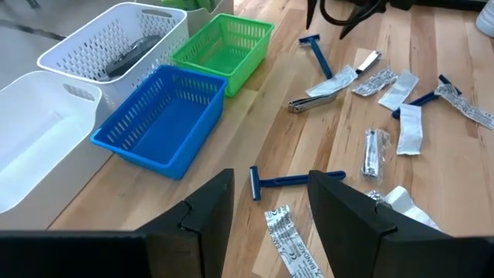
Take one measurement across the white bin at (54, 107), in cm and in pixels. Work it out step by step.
Physical size ≈ 18.5 cm
Edge pixels: (55, 74), (55, 217)
Size in the image = 217 - 74 = 143 px
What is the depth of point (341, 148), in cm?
33.0
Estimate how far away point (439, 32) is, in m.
0.478
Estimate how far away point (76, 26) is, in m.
2.390
